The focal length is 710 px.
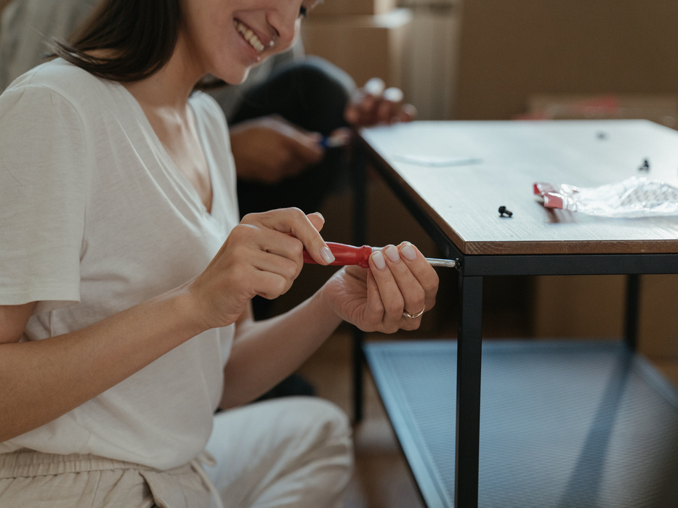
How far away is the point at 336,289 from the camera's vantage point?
726mm

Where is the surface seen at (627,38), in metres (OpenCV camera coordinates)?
(0.73, -0.54, 1.80)

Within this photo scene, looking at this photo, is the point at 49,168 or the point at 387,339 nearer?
the point at 49,168

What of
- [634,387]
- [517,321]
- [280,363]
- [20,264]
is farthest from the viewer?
[517,321]

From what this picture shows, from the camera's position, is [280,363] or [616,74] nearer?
[280,363]

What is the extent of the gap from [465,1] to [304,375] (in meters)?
1.00

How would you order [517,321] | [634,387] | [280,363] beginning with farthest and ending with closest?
1. [517,321]
2. [634,387]
3. [280,363]

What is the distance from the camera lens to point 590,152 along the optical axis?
97 centimetres

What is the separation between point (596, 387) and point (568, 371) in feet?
0.22

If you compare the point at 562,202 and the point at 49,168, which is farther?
the point at 562,202

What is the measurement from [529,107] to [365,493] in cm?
110

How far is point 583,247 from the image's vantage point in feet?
1.91

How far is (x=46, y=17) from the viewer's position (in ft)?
4.29

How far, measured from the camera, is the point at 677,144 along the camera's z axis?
3.36ft

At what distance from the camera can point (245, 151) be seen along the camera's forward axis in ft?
4.45

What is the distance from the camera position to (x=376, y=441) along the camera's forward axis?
4.60ft

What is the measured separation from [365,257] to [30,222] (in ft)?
0.88

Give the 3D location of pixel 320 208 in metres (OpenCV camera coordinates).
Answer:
(-0.05, -0.11, 1.70)

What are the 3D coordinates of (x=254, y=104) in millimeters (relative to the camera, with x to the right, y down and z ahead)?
(-177, -315, 1497)

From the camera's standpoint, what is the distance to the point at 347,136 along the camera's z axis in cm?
137

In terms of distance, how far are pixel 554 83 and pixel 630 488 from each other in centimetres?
126

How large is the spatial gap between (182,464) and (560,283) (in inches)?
47.8

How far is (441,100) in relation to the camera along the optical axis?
6.68 ft
